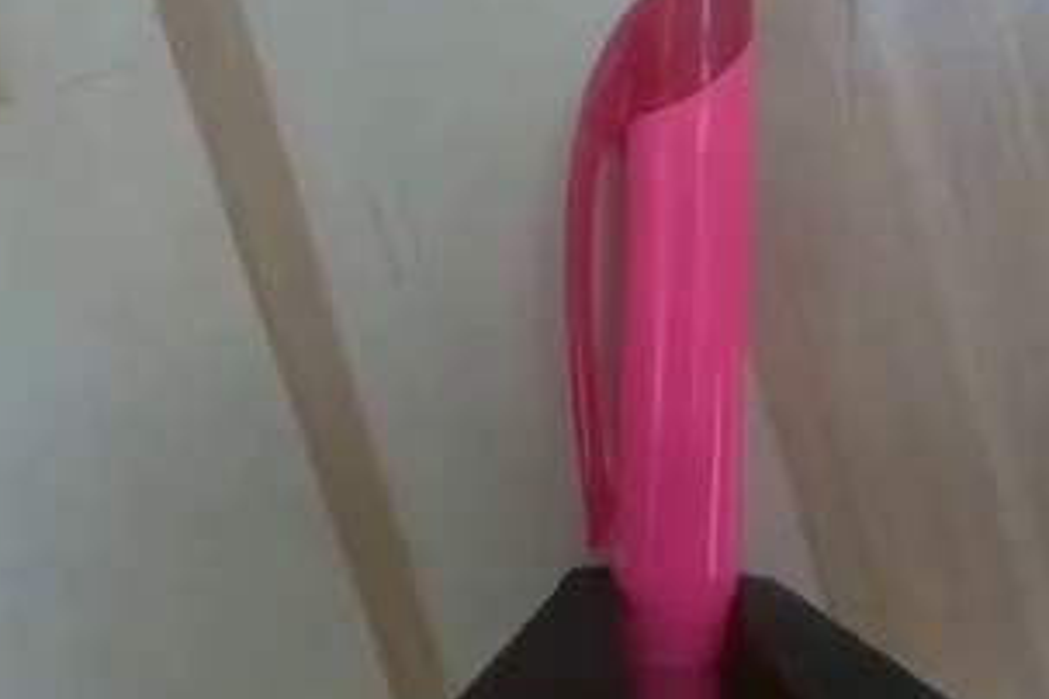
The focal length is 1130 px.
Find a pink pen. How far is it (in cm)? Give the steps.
Pixel: (673, 70)
Endpoints: (584, 491), (739, 493)
Apparent size = √((739 - 584)² + (493 - 491)²) = 155 px
True size ≈ 1.3 cm
Depth = focal length × true size / apparent size = 1130 × 1.3 / 155 = 9.5 cm
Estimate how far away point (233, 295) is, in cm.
9.7
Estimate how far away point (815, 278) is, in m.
0.097
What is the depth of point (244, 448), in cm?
9.9
